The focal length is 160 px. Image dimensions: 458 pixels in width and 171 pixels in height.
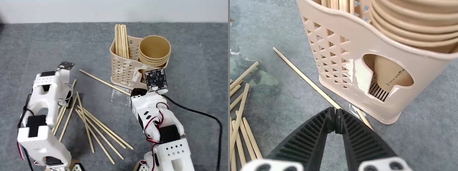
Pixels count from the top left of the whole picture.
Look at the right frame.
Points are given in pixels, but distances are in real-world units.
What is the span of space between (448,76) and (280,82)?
0.955 ft

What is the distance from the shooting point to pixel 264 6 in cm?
36.9

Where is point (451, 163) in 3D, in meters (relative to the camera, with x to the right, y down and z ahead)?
(0.140, 0.105, 0.214)

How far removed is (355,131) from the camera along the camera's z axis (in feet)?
0.341

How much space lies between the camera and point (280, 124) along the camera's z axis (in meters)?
0.239

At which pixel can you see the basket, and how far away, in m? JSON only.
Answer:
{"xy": [336, 46], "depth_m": 0.157}

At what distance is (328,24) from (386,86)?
3.36 inches

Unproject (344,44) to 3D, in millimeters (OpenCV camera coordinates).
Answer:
(-3, -38, 147)

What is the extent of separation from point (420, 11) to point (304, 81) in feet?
0.717

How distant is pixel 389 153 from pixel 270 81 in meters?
0.249

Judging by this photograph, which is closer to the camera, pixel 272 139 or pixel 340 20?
pixel 340 20

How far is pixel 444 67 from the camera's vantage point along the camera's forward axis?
107 millimetres

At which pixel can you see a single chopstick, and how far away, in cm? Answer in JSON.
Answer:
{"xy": [303, 76], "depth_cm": 27.8}

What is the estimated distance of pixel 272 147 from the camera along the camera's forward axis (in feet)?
0.737

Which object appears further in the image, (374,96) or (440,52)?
(374,96)

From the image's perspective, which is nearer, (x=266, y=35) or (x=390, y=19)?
(x=390, y=19)

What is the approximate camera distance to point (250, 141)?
225 mm

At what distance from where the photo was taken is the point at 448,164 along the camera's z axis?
214 millimetres

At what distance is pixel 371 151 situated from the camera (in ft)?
0.284
